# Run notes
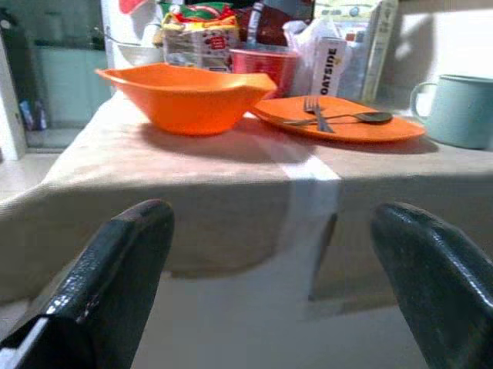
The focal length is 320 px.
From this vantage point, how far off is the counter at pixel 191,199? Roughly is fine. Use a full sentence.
The counter at pixel 191,199 lies at roughly 25 cm from the camera.

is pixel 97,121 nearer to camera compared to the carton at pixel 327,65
yes

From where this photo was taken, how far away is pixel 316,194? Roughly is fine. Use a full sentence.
By my estimate, pixel 316,194 is 28 cm from the camera.

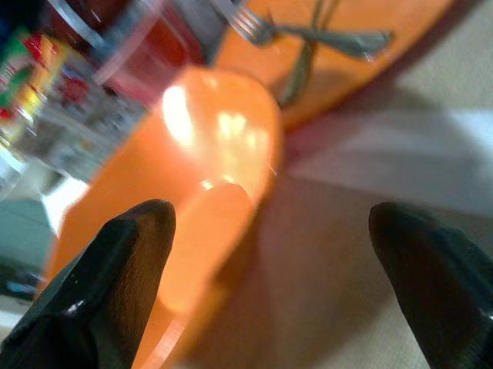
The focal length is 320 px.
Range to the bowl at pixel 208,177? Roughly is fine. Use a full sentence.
Along the camera's viewing axis, the bowl at pixel 208,177 is 23 cm out.

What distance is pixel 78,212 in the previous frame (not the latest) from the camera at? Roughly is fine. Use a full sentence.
The depth at pixel 78,212 in the previous frame (not the latest) is 23 cm.

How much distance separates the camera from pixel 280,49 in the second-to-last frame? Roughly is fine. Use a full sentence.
Along the camera's viewing axis, pixel 280,49 in the second-to-last frame is 62 cm out.

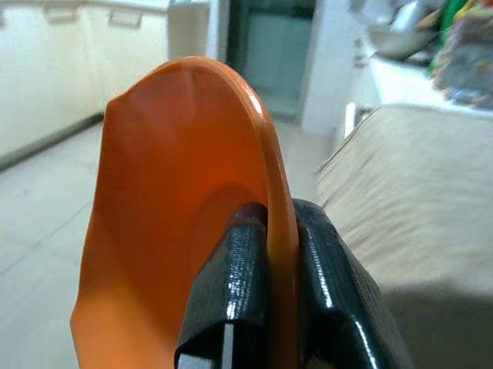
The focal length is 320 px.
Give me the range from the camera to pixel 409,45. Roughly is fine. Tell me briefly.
Pixel 409,45 appears at a camera distance of 75 cm.

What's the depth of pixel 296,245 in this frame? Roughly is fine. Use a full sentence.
In this image, the depth of pixel 296,245 is roughly 7 cm.

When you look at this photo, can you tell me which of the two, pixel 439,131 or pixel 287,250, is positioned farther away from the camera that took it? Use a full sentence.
Comparing how far pixel 439,131 and pixel 287,250 are from the camera, the farther is pixel 439,131.

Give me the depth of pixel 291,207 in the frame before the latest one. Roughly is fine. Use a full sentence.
Pixel 291,207 in the frame before the latest one appears at a camera distance of 17 cm.

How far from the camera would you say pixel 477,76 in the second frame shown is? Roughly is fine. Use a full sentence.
Relative to the camera, pixel 477,76 in the second frame shown sits at a depth of 14 cm.

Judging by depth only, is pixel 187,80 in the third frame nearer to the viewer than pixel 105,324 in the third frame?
yes

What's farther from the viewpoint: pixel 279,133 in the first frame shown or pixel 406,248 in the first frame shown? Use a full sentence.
Between pixel 279,133 in the first frame shown and pixel 406,248 in the first frame shown, the object deeper in the scene is pixel 279,133 in the first frame shown.

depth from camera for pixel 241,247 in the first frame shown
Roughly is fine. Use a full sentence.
The image puts pixel 241,247 in the first frame shown at a depth of 29 cm.

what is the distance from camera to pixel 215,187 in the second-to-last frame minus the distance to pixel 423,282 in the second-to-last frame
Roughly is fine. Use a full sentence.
From the viewpoint, pixel 215,187 in the second-to-last frame is farther than pixel 423,282 in the second-to-last frame by approximately 15 cm.

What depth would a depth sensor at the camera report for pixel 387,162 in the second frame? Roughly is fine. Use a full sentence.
By my estimate, pixel 387,162 in the second frame is 15 cm from the camera.

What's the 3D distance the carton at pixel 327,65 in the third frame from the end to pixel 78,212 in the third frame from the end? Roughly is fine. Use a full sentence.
The estimated distance from pixel 78,212 in the third frame from the end to the carton at pixel 327,65 in the third frame from the end is 47 cm.

